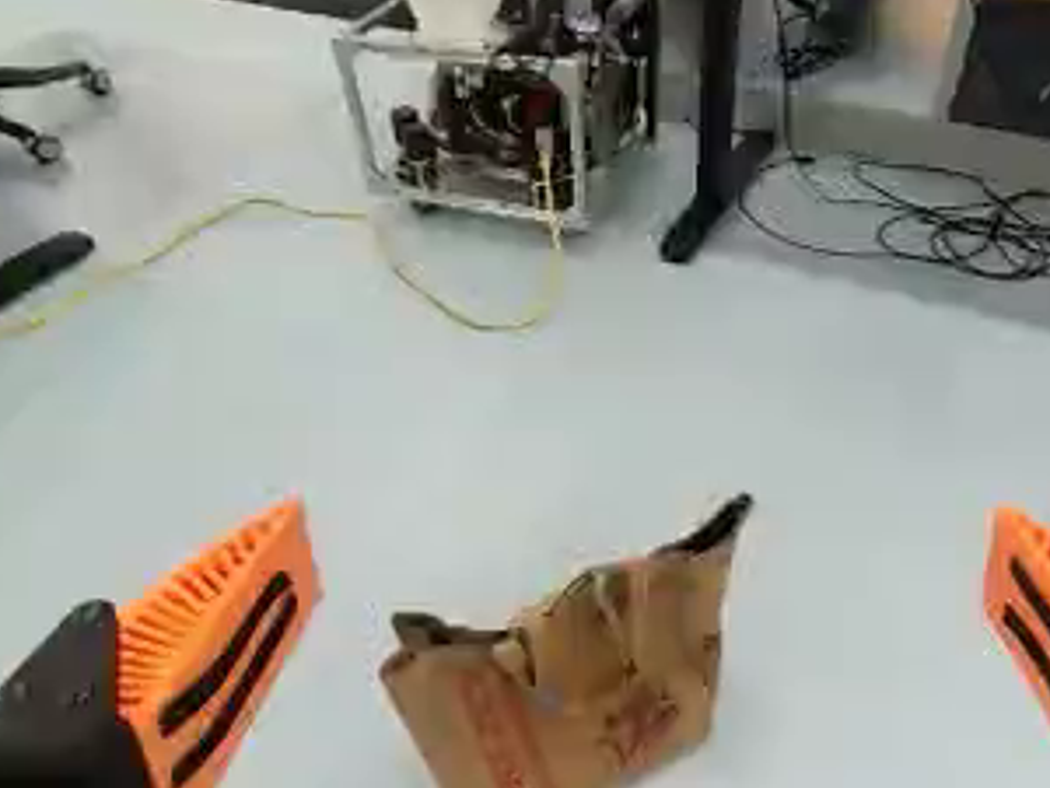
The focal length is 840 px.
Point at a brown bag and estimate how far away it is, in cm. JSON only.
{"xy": [544, 712], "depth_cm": 81.0}
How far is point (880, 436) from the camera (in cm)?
132.9
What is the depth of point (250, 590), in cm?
14.9
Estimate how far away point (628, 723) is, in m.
0.880
